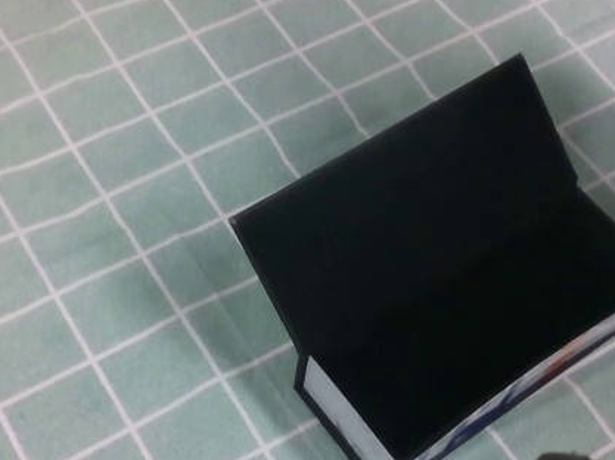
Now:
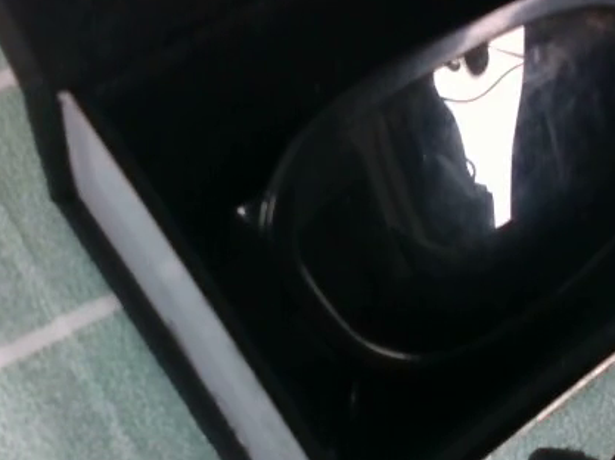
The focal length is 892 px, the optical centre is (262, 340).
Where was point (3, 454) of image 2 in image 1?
out of view
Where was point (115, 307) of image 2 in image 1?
[317, 421]
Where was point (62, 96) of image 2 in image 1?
[309, 356]
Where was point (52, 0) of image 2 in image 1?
[308, 335]
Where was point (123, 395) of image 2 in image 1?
[322, 449]
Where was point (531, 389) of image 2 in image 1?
[445, 429]
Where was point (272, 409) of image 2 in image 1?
[373, 436]
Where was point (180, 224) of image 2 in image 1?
[344, 389]
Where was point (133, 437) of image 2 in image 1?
out of view
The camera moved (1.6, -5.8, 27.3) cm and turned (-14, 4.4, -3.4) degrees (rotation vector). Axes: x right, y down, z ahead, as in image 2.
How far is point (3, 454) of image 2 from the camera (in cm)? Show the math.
In image 1: out of view, so can't triangulate
Depth by eye ≈ 12.7 cm
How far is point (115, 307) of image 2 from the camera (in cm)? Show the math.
In image 1: (317, 421)
Lens distortion: small
Without the rotation = (317, 421) rotated by (14, -4.4, 3.4) degrees = (250, 203)
Parallax in x = 250 - 115 = 135 px
Pixels from centre = 250 - 262 = -12 px
Depth = (focal length · move right - pixels from centre · move ahead) / parallax = (892 · 1.6 - (-12) · 27.3) / 135 = (1427.2 - (-327.6)) / 135 = 1754.8 / 135 = 13.0 cm
